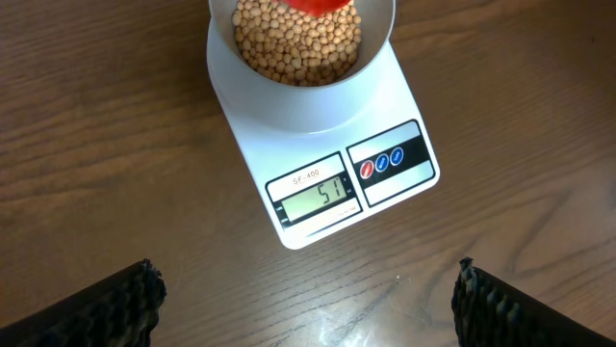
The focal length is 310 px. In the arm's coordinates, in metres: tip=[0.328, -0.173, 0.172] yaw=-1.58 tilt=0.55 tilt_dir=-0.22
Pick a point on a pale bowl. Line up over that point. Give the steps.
Pale bowl: at (288, 104)
Going straight down, the gripper lands at: (282, 231)
Offset right in the image ≈ 0.000 m
Offset up in the image ≈ 0.092 m
Image right, in the arm's axes = (cos(yaw), sin(yaw)) = (cos(-1.58), sin(-1.58)) = (-0.009, -1.000)
Image up, in the arm's axes = (-sin(yaw), cos(yaw)) = (1.000, -0.009)
Move = offset right · image right + offset up · image up = 0.000 · (-0.009, -1.000) + 0.092 · (1.000, -0.009) = (0.092, -0.001) m
Goal = tip + move = (0.328, -0.173) + (0.092, -0.001) = (0.420, -0.174) m
Length of the move = √(0.092² + (-0.001)²) = 0.092 m
Lined up to begin with (within 0.02 m)? 0.092 ≥ 0.02, so no
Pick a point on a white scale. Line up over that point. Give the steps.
White scale: at (391, 104)
Going straight down, the gripper lands at: (282, 231)
Offset right in the image ≈ 0.089 m
Offset up in the image ≈ 0.108 m
Image right, in the arm's axes = (cos(yaw), sin(yaw)) = (cos(-1.58), sin(-1.58)) = (-0.009, -1.000)
Image up, in the arm's axes = (-sin(yaw), cos(yaw)) = (1.000, -0.009)
Move = offset right · image right + offset up · image up = 0.089 · (-0.009, -1.000) + 0.108 · (1.000, -0.009) = (0.107, -0.090) m
Goal = tip + move = (0.328, -0.173) + (0.107, -0.090) = (0.435, -0.263) m
Length of the move = √(0.107² + (-0.090)²) = 0.140 m
Lined up to begin with (within 0.02 m)? 0.140 ≥ 0.02, so no
